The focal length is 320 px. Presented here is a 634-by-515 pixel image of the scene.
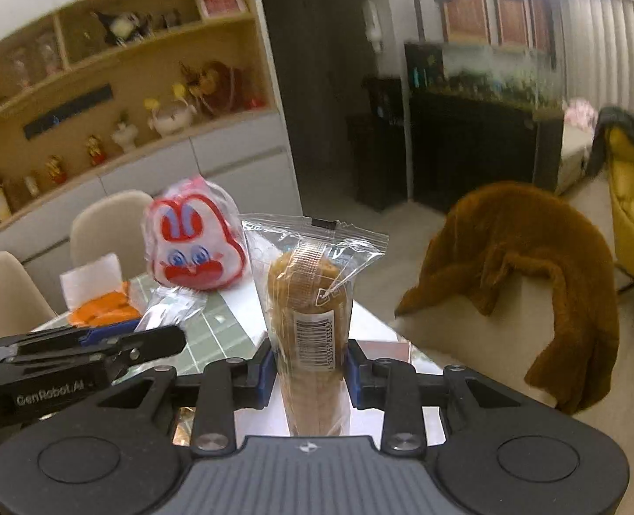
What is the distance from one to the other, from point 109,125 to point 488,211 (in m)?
1.556

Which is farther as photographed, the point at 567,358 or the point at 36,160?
the point at 36,160

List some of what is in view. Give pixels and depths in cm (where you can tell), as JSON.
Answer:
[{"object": "long clear-wrapped bread stick", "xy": [311, 318]}, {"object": "orange tissue box", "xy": [100, 307], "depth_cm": 51.2}]

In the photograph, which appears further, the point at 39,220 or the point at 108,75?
the point at 108,75

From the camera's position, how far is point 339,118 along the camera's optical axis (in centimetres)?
282.7

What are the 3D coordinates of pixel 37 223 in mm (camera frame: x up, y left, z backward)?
(159, 1172, -997)

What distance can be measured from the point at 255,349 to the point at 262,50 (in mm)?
1300

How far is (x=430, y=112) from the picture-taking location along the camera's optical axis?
6.306 ft

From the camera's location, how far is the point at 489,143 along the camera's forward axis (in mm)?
1639

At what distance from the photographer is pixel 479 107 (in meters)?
1.583

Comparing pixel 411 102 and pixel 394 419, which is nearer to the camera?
pixel 394 419

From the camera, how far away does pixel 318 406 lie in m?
0.121

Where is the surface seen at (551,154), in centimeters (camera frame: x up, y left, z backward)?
(61.1, -136.9, -148.0)

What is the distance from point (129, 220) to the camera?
0.982m

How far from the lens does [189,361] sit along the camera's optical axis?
1.570 feet

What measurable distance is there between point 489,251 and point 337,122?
8.523 ft

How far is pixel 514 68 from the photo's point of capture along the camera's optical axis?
1.409 m
